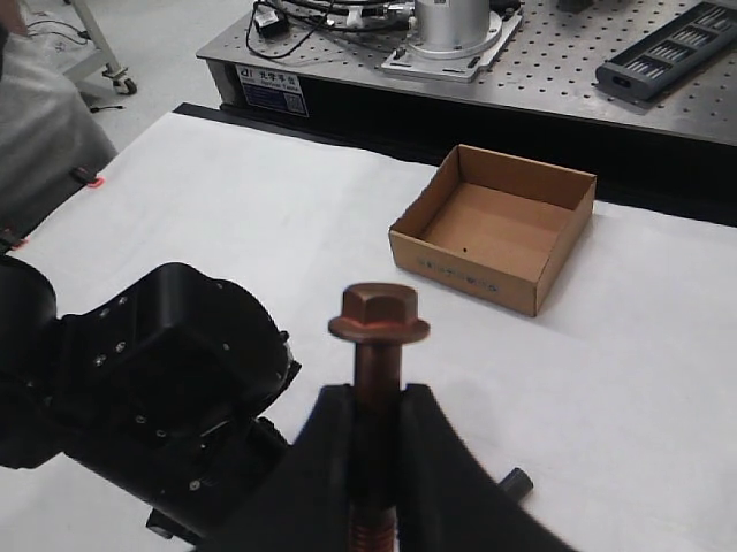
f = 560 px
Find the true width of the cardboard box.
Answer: 155 mm
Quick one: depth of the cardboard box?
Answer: 589 mm
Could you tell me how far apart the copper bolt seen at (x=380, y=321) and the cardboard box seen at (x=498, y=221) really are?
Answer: 503 mm
